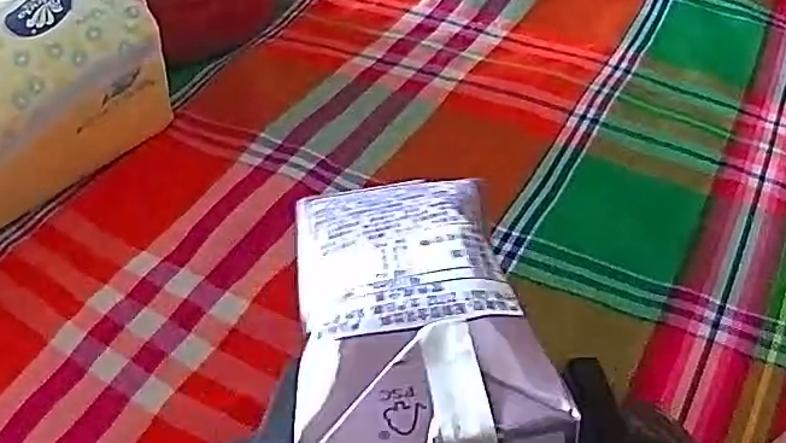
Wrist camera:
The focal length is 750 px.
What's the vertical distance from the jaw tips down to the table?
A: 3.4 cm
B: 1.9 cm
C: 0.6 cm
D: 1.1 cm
A
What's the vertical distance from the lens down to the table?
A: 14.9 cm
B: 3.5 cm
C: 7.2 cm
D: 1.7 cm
A
